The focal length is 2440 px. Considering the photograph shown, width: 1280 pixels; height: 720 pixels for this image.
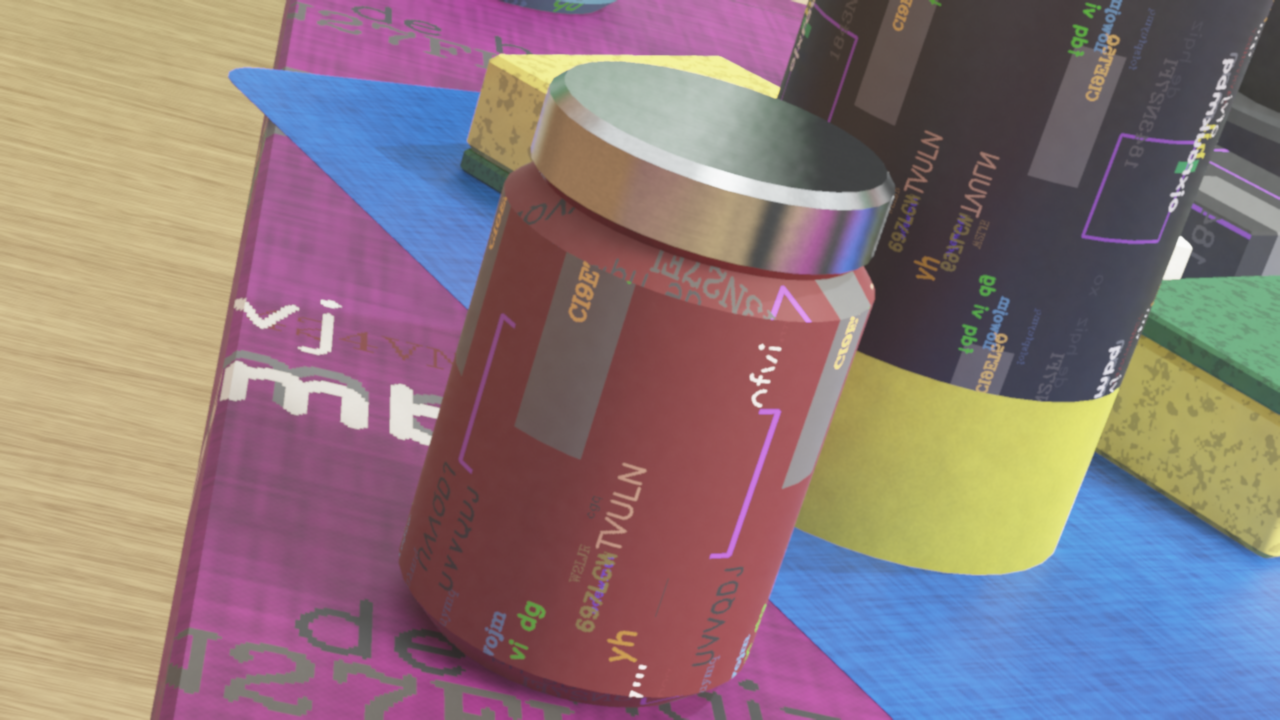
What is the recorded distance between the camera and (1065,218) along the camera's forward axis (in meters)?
0.467

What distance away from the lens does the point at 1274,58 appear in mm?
851

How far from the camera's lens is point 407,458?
0.471 m

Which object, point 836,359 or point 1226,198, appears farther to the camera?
point 1226,198

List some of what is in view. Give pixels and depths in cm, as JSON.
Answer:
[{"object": "jar", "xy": [643, 384], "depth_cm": 37.7}]

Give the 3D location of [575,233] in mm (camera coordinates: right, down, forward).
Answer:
(-10, -20, 378)

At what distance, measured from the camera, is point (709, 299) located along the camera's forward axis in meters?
0.373

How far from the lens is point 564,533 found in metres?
0.387

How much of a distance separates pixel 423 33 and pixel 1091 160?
1.105 feet

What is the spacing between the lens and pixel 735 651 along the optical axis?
1.345 feet

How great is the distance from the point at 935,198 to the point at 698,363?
10.7 cm

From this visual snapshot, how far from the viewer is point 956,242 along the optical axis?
0.468 meters

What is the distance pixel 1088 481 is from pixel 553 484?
216 millimetres

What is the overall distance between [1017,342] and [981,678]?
0.067 metres

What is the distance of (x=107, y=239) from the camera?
257.0cm

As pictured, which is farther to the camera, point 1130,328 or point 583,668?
point 1130,328

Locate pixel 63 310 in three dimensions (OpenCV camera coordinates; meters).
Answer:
(-0.560, -0.048, 2.372)

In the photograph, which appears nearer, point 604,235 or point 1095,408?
point 604,235
